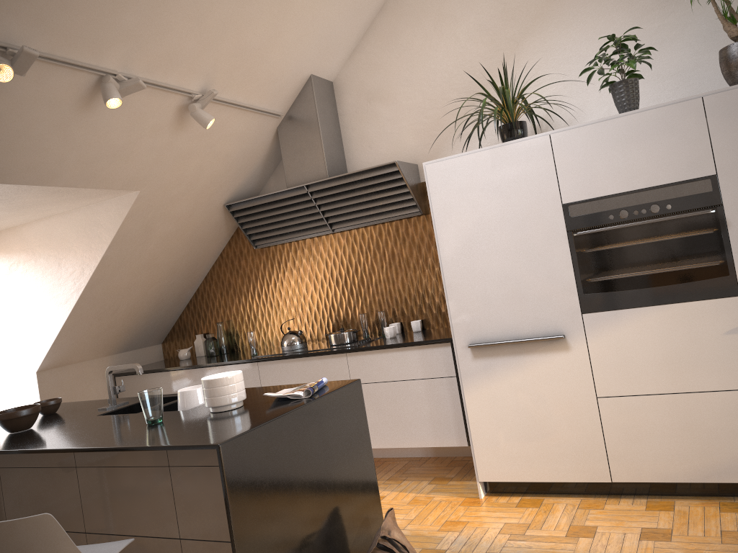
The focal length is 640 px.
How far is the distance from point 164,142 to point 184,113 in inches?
9.2

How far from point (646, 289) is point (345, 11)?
2736 millimetres

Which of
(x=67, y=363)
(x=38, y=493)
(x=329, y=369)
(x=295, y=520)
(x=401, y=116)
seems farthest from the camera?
(x=67, y=363)

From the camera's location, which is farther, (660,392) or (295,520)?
(660,392)

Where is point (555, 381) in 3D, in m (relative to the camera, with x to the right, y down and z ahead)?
(1.02, 0.73, 3.49)

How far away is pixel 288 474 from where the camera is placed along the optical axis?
2431 mm

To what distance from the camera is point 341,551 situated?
2650mm

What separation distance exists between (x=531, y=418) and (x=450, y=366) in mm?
608

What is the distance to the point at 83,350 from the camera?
16.6 ft

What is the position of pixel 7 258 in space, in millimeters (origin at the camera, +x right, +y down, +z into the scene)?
(-2780, 73, 4912)

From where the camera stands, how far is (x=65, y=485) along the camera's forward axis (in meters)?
3.03

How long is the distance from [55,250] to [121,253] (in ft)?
1.75

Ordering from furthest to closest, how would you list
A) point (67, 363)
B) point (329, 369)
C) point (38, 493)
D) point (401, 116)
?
point (67, 363) → point (401, 116) → point (329, 369) → point (38, 493)

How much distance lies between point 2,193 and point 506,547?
10.8 feet

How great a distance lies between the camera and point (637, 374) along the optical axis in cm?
330

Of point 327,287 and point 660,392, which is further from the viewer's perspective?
point 327,287

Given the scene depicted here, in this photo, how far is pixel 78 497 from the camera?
300 centimetres

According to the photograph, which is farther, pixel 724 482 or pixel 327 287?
pixel 327 287

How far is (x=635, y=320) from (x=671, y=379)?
1.11 feet

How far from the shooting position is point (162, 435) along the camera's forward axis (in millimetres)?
2450

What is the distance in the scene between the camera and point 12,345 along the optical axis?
16.2 ft

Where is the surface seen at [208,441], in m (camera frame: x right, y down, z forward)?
(-0.56, 0.66, 2.21)

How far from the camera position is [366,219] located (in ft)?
15.7
